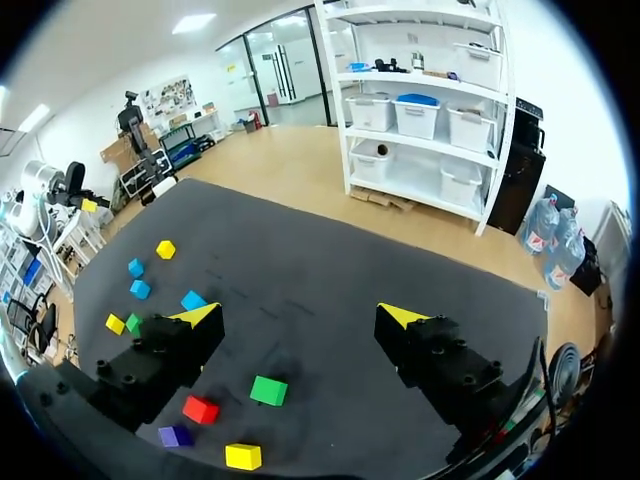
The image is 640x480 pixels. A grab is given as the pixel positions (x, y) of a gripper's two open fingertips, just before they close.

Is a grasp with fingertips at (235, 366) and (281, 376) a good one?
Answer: No

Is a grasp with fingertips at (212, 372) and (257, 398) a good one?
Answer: No

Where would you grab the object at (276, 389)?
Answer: [[258, 363], [287, 422]]

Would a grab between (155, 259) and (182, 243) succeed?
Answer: Yes

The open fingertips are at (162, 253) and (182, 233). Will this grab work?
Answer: No

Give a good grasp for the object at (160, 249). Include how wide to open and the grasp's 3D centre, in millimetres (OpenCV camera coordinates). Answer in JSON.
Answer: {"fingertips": [[159, 261], [177, 244]], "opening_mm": 61, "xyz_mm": [-324, 46, 418]}

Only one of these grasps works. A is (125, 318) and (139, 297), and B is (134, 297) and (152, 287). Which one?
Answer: B

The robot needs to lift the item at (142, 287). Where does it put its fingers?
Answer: [[136, 302], [150, 281]]

